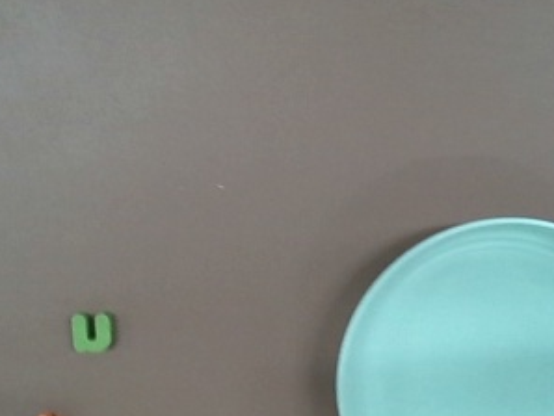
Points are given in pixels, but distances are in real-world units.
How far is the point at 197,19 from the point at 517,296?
252mm

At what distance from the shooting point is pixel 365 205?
0.43 meters

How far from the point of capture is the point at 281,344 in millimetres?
444

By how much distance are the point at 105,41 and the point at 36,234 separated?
12.3cm

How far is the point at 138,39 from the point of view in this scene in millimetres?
428

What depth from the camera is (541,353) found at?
0.44m

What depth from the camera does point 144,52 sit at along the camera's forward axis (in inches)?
16.88

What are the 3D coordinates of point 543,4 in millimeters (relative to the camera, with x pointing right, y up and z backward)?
(155, 118, -422)

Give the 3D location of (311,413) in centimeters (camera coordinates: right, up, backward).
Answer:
(2.2, -13.1, -44.8)

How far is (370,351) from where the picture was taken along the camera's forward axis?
1.421ft

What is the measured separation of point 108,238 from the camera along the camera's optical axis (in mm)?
440

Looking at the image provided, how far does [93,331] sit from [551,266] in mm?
283

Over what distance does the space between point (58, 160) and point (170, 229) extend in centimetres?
7.8

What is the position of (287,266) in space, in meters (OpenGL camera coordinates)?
(0.006, -0.036, -0.440)

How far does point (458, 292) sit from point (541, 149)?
0.325 feet

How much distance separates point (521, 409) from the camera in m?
0.44

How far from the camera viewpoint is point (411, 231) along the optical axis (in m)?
0.44

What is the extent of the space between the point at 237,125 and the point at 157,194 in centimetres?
6.3
